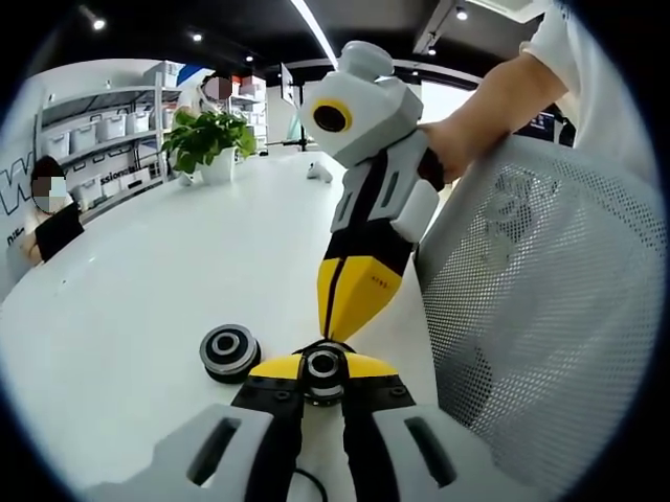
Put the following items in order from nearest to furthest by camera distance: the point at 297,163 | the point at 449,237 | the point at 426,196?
the point at 426,196
the point at 449,237
the point at 297,163

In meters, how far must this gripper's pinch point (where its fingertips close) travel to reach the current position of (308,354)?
0.018

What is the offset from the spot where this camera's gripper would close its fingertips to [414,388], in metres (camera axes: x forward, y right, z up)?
(0.004, 0.052, -0.030)

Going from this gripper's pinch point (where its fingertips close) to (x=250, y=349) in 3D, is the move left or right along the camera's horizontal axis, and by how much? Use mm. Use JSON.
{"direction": "left", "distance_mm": 56}

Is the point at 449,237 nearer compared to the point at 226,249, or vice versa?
the point at 449,237

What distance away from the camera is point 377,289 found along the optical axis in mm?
109

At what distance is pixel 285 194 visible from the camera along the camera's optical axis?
52.0cm

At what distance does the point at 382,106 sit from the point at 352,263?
9.6 centimetres

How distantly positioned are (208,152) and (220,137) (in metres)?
0.063

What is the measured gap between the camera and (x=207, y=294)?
20.0 centimetres

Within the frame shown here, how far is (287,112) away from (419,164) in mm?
5899

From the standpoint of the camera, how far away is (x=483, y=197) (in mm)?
187

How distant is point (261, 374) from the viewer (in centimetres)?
8.4

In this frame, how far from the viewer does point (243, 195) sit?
0.535m

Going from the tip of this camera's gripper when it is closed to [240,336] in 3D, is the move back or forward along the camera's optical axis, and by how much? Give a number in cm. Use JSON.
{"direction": "forward", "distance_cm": 2.1}

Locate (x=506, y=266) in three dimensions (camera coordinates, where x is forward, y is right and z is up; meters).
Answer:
(0.142, 0.146, -0.009)

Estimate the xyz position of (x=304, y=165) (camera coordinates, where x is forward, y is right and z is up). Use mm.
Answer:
(952, -121, 408)

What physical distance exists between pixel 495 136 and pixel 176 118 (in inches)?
35.05

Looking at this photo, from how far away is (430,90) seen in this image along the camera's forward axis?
162.84 inches

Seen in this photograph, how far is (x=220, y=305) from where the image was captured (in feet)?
0.614

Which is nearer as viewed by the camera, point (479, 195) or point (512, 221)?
point (512, 221)

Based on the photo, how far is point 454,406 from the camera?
0.114m

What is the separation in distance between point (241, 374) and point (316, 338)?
0.211ft

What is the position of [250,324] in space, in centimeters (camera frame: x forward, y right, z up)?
(17.0, -6.7, -5.8)

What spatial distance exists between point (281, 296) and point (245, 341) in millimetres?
72

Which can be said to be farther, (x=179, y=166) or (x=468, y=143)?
(x=179, y=166)

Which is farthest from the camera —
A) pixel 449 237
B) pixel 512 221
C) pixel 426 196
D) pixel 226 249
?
pixel 226 249
